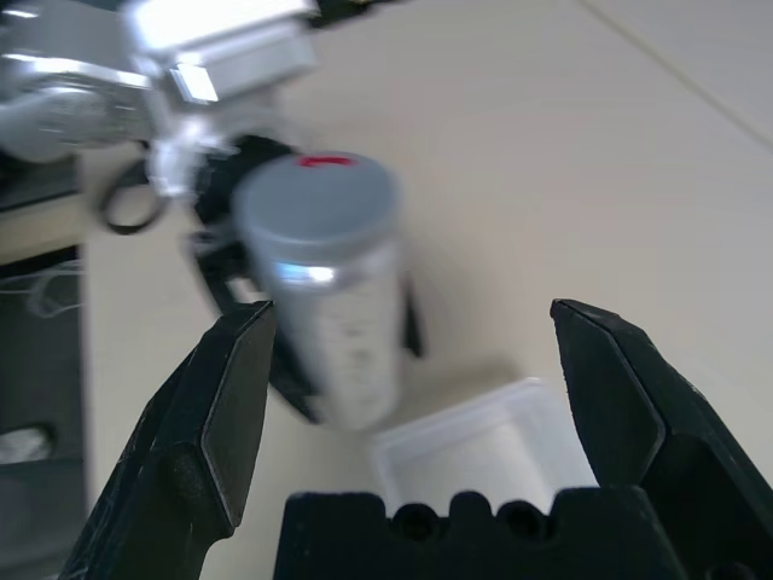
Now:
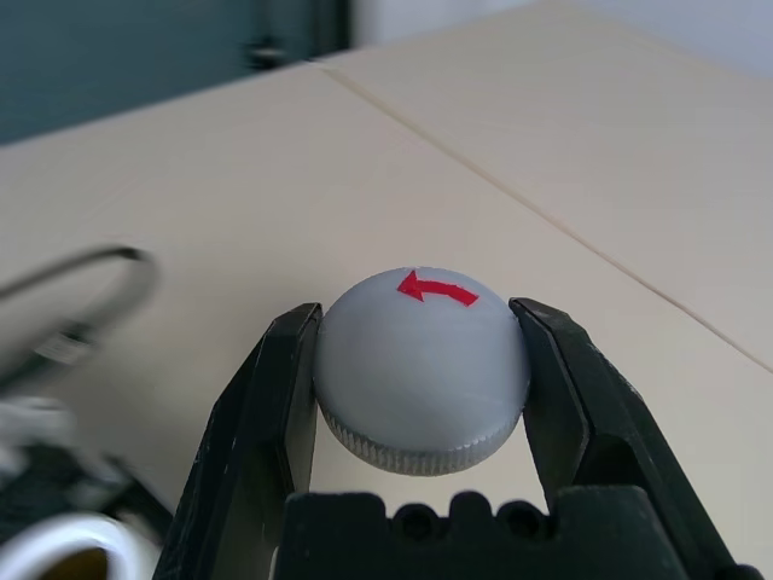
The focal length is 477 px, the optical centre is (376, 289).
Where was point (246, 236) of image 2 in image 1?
[442, 117]
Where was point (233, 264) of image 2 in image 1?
[426, 138]
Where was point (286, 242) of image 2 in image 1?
[479, 129]
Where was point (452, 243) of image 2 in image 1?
[653, 161]
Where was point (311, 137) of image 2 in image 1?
[518, 40]
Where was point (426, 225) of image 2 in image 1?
[628, 139]
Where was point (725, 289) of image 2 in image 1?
out of view
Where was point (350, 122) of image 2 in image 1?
[562, 32]
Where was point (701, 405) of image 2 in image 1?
out of view
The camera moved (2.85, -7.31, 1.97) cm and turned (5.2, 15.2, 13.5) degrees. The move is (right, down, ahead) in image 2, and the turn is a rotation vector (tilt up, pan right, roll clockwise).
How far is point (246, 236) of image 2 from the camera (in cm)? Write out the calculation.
In image 1: (442, 117)
Lens distortion: small
With the camera's turn undone = (442, 117) rotated by (-5.2, -15.2, -13.5) degrees = (279, 167)
Disparity in y = 167 − 236 = -69 px
Pixels from centre = 167 − 289 = -122 px
Depth = (focal length × move down − pixels from centre × move ahead) / disparity = (477 × (-7.31) − (-122) × 1.97) / (-69) = (-3486.87 − (-240.34)) / (-69) = -3246.53 / (-69) = 47.1 cm
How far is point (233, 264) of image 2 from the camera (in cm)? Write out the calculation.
In image 1: (426, 138)
Lens distortion: small
With the camera's turn undone = (426, 138) rotated by (-5.2, -15.2, -13.5) degrees = (268, 190)
Disparity in y = 190 − 264 = -74 px
Pixels from centre = 190 − 289 = -99 px
Depth = (focal length × move down − pixels from centre × move ahead) / disparity = (477 × (-7.31) − (-99) × 1.97) / (-74) = (-3486.87 − (-195.03)) / (-74) = -3291.84 / (-74) = 44.5 cm
